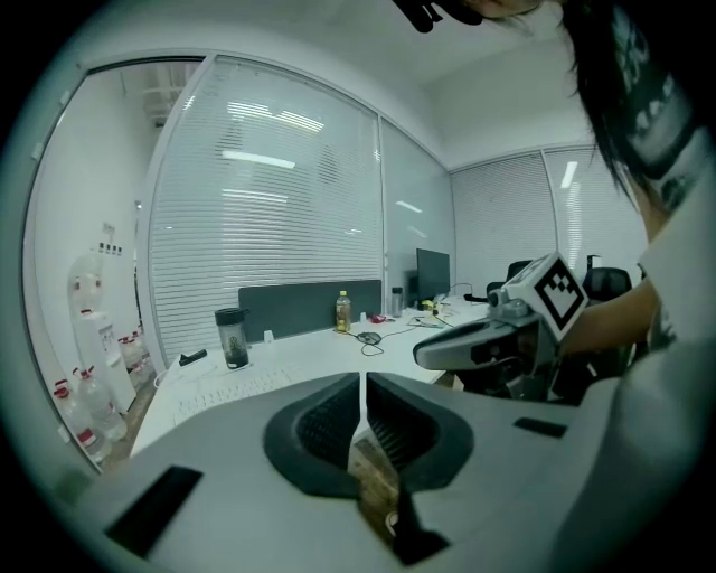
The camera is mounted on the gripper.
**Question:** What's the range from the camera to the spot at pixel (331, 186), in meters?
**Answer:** 0.875 m

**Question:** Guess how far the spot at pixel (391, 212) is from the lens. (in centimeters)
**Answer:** 117.0 cm

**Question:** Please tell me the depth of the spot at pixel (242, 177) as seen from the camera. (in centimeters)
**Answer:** 58.8 cm

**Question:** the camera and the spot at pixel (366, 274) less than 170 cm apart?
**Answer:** Yes

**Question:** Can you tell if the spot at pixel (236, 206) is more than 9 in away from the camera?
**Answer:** Yes

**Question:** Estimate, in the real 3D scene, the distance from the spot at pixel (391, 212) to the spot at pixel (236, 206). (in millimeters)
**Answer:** 977 mm

